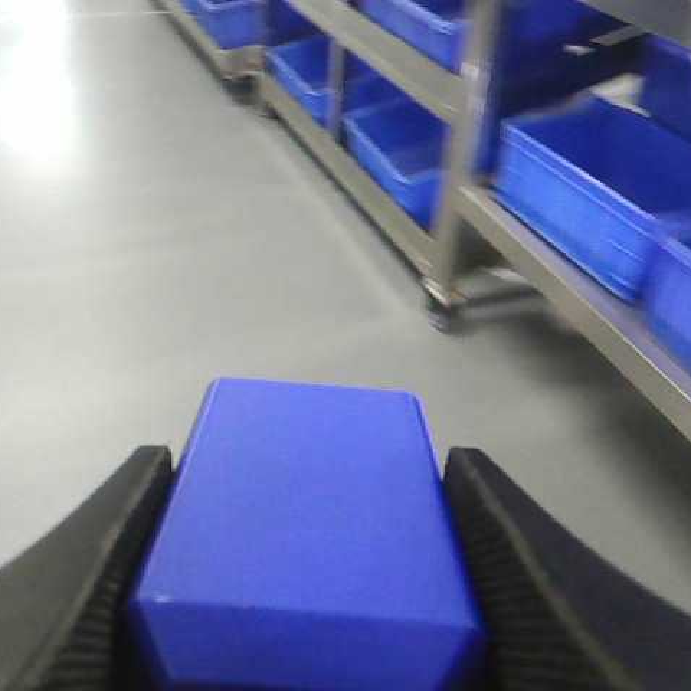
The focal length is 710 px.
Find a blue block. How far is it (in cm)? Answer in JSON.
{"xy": [304, 567], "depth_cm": 10.3}
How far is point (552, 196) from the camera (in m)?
1.323
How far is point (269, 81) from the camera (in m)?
2.637
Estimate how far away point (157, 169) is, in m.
2.394
